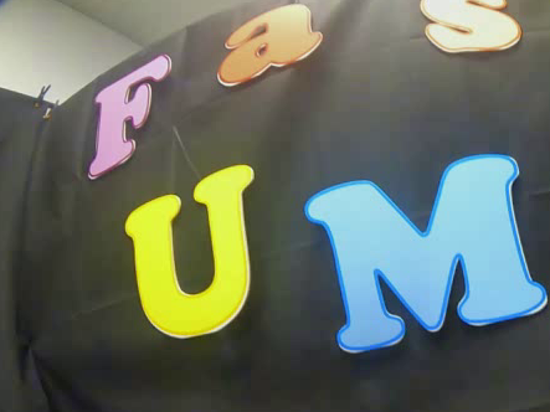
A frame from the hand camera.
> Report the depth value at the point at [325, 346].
About 57.2 centimeters.
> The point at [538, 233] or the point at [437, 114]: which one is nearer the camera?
The point at [538, 233].
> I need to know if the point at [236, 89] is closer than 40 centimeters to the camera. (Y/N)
N.
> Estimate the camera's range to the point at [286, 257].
About 62.9 centimeters.
